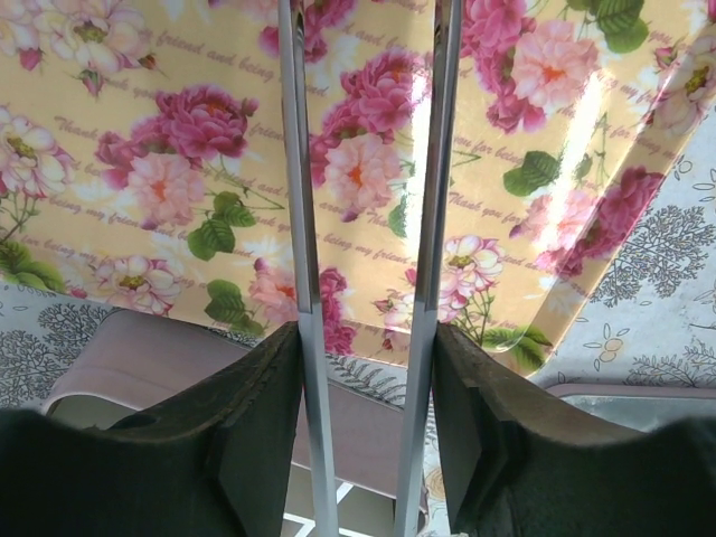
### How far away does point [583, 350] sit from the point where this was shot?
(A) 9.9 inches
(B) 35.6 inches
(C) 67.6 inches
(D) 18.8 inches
A

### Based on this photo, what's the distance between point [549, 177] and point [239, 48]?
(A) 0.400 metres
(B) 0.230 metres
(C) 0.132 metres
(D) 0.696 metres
C

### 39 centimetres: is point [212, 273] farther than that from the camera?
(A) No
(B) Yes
A

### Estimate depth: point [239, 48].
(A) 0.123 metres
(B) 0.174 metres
B

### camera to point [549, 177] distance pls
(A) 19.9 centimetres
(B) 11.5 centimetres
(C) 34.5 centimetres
A

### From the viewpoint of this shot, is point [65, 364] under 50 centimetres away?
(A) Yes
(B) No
A

